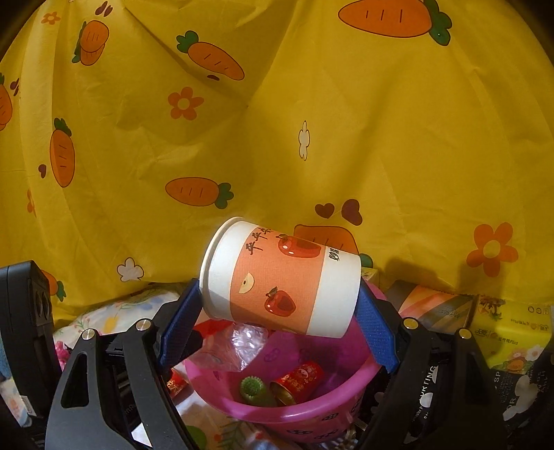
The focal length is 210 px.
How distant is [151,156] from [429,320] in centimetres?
63.6

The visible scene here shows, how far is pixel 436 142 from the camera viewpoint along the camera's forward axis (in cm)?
19.4

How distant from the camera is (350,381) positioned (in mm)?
127

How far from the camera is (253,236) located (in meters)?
0.117

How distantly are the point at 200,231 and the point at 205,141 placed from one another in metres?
0.230

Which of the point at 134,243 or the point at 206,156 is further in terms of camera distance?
the point at 206,156

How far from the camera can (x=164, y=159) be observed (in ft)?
1.488

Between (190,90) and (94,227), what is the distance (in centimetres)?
36.9

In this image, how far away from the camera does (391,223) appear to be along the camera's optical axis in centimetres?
30.6

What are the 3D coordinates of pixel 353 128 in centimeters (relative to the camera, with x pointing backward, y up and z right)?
(-28.0, 14.6, 11.5)

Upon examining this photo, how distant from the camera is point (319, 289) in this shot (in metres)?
0.102

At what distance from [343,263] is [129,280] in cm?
48.4

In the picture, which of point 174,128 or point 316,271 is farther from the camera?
point 174,128

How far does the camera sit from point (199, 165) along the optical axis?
48.3 cm

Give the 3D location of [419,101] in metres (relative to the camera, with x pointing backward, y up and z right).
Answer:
(-0.185, 0.155, 0.178)

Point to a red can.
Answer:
[300,377]

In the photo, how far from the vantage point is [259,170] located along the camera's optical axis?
0.517m

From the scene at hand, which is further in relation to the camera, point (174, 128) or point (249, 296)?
point (174, 128)
